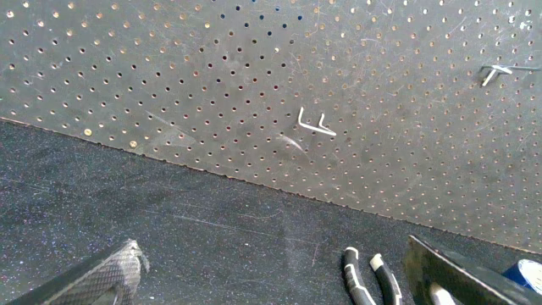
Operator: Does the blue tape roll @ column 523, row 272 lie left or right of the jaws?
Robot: Right.
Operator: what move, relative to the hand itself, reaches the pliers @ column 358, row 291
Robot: Right 0.087 meters, down 0.174 meters, forward 0.120 meters.
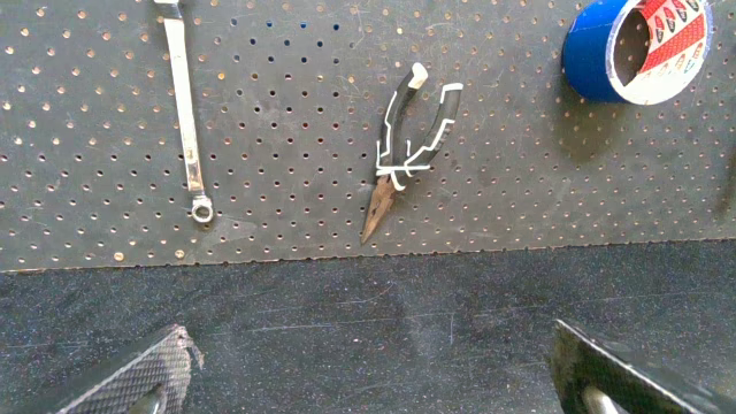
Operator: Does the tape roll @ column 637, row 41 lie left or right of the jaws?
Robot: Right.
